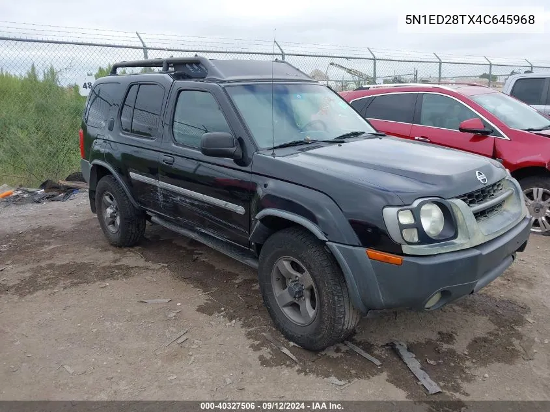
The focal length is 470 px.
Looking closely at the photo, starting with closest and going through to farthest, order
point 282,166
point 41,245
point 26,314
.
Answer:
1. point 282,166
2. point 26,314
3. point 41,245

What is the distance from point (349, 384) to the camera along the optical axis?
2.96m

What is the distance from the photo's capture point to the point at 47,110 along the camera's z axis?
30.5ft

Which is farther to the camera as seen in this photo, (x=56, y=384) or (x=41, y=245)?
(x=41, y=245)

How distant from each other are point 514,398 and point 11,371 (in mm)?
3279

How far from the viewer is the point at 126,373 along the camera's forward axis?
10.3 ft

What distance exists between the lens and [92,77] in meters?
9.00

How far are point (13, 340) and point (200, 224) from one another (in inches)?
67.0

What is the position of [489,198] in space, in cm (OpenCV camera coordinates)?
(150, -5, 327)

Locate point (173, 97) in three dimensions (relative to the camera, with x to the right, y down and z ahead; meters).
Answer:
(-0.94, -1.00, 4.34)

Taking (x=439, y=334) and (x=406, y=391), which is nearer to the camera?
(x=406, y=391)

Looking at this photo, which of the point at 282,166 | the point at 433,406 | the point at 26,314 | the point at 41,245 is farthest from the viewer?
the point at 41,245

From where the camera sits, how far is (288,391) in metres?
2.92

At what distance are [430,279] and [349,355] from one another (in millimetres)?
927

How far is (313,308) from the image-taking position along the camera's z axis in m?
3.27

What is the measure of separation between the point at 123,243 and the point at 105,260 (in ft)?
0.98

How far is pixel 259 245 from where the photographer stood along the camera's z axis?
372 centimetres

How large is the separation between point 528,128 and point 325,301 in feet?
13.8

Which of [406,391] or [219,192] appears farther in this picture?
[219,192]

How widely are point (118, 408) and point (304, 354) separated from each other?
126 cm

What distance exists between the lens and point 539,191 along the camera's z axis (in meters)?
5.45

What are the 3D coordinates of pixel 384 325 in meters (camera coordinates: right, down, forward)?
(0.86, 0.94, 3.67)

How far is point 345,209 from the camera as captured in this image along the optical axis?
2.90 m
